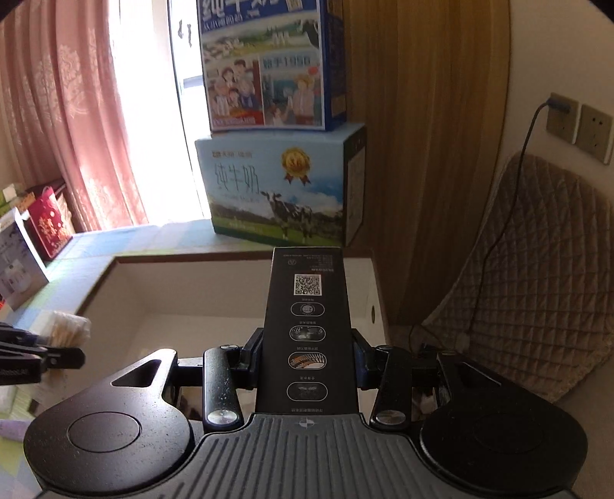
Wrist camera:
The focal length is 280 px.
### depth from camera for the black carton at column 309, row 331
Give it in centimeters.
11.7

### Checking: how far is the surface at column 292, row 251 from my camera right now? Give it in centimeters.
15.0

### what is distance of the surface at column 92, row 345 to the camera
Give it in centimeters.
27.9

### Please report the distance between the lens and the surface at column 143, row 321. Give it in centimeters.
39.7

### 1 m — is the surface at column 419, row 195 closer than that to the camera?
yes

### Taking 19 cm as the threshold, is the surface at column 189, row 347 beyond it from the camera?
yes

